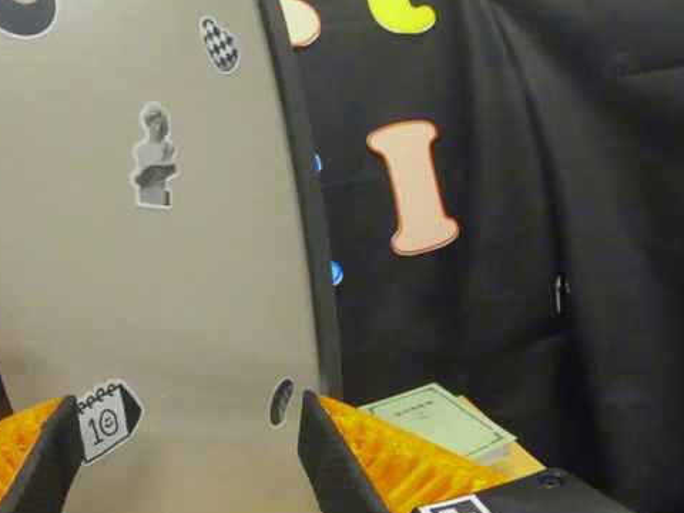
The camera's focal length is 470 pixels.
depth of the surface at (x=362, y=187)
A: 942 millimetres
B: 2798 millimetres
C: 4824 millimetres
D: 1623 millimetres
A

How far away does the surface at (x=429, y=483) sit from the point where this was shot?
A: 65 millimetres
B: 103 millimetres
B

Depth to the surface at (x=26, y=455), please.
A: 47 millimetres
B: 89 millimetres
B

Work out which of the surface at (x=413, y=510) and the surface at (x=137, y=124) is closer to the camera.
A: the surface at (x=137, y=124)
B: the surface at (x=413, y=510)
B

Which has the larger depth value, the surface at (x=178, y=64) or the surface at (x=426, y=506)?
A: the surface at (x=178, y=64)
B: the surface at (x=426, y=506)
A

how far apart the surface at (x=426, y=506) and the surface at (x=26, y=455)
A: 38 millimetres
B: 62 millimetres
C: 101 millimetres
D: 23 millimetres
C

